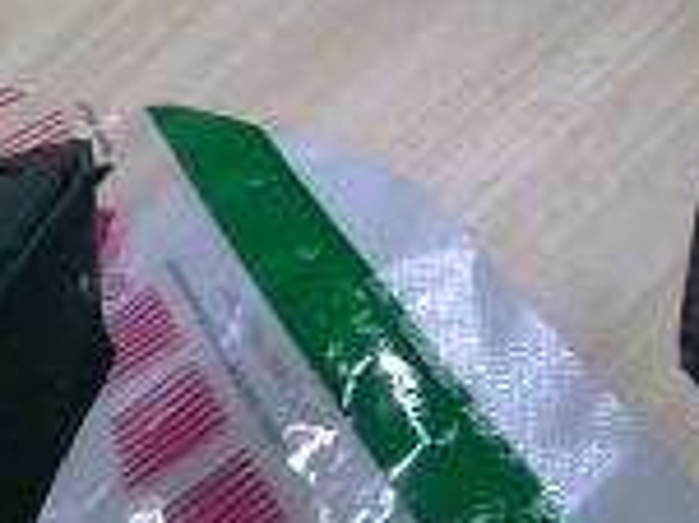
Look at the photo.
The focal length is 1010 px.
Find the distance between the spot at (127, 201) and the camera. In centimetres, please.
13.1 centimetres
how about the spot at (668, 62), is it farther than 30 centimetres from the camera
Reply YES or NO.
NO
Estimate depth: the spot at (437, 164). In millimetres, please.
168 millimetres
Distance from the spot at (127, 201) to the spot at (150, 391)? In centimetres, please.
2.8 centimetres
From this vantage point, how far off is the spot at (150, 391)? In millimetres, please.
114 millimetres
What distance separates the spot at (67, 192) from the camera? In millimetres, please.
85 millimetres
